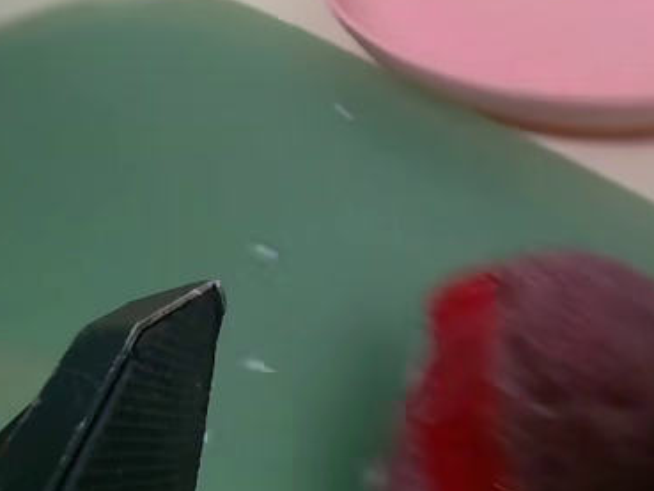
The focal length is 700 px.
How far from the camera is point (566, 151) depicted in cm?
19.1

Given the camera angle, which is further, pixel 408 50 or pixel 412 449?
pixel 408 50

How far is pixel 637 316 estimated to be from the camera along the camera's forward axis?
0.092 metres

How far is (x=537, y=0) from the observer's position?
0.239 meters

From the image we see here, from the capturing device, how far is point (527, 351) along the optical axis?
92 mm

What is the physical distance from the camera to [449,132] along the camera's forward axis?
7.99 inches

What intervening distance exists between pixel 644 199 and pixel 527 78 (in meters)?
0.057

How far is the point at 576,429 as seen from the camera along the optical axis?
0.279ft

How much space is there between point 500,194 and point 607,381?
102mm

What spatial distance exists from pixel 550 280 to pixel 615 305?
10 millimetres

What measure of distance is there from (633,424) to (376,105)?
0.149 meters

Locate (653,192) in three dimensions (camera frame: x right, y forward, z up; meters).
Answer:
(0.086, 0.177, 0.014)

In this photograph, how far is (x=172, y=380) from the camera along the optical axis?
0.082 m

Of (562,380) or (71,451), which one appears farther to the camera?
(562,380)

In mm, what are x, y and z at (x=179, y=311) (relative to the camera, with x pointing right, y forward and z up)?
(-18, 87, -8)

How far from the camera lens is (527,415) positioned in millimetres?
88

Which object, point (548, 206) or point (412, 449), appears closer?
point (412, 449)

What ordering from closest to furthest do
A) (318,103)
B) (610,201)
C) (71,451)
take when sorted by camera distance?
(71,451) < (610,201) < (318,103)

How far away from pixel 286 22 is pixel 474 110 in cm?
8.6

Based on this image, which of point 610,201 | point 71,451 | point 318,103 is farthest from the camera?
point 318,103

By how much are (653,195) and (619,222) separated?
0.048 feet

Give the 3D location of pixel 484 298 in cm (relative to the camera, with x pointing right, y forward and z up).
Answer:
(2.3, 10.2, -0.8)

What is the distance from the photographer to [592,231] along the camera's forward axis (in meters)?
0.169
